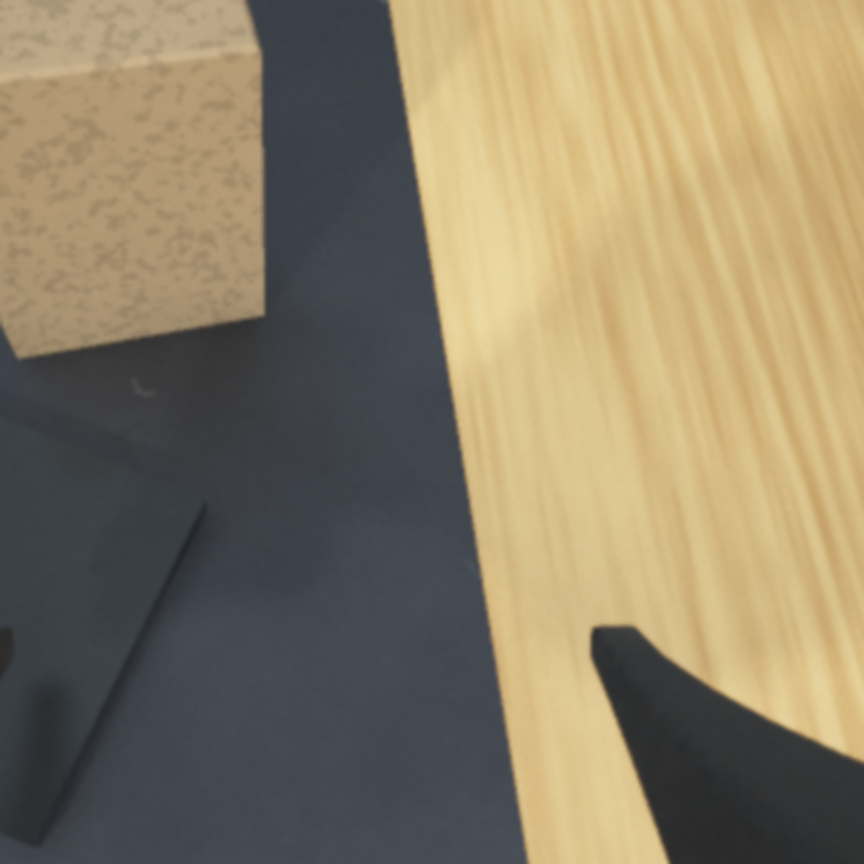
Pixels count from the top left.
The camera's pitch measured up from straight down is 26 degrees.
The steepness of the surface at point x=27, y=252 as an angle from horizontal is 90 degrees.
